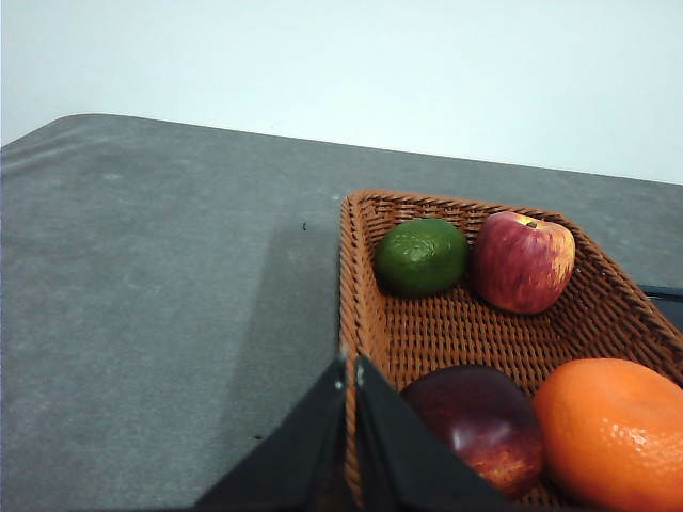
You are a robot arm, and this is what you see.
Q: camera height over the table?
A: About 217 millimeters.
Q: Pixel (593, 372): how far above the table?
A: About 65 millimeters.
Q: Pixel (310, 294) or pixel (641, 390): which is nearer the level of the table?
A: Pixel (310, 294).
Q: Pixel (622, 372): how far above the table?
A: About 69 millimeters.
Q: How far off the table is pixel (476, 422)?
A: About 67 millimeters.
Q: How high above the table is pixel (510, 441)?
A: About 63 millimeters.
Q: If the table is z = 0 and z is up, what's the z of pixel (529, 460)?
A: About 57 millimeters.
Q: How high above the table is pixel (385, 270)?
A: About 39 millimeters.
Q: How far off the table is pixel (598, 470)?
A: About 50 millimeters.
